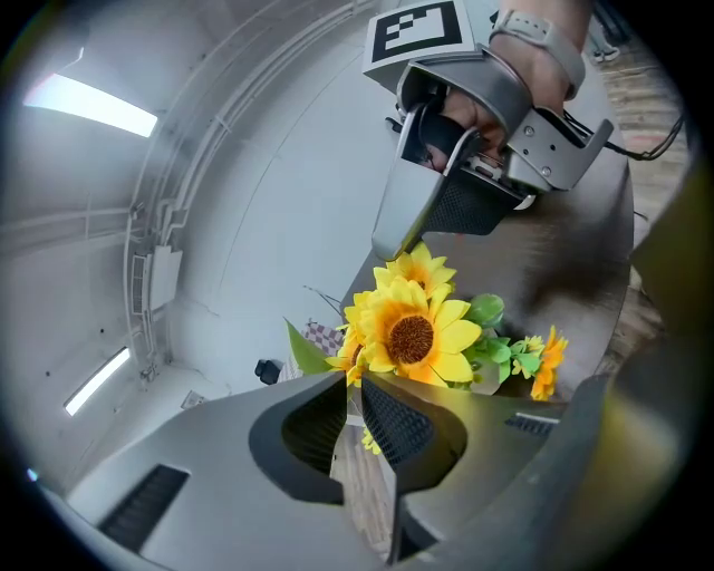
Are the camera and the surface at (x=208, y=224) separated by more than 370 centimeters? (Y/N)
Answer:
N
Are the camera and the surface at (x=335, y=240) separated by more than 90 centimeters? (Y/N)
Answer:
Y
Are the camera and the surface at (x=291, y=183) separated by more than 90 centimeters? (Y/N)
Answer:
Y
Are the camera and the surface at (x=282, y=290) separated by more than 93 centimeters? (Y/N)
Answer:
Y
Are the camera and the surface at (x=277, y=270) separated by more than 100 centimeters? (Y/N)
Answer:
Y
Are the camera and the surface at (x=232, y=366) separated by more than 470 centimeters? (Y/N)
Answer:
N
